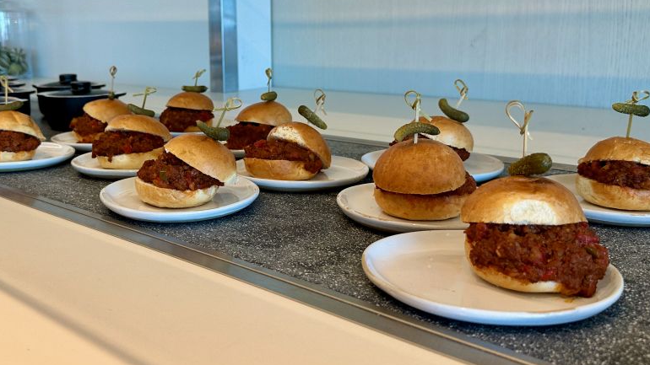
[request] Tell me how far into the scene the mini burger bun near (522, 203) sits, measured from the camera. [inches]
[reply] 20.1 inches
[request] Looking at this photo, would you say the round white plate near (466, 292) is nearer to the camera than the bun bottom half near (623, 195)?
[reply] Yes
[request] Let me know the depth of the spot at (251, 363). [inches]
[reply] 17.1 inches
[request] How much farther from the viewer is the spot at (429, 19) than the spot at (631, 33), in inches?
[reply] 9.6 inches
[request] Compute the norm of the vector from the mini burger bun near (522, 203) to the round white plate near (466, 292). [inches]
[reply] 2.6 inches
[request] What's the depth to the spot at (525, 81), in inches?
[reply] 52.4 inches
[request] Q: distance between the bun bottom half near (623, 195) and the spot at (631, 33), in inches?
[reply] 25.9 inches
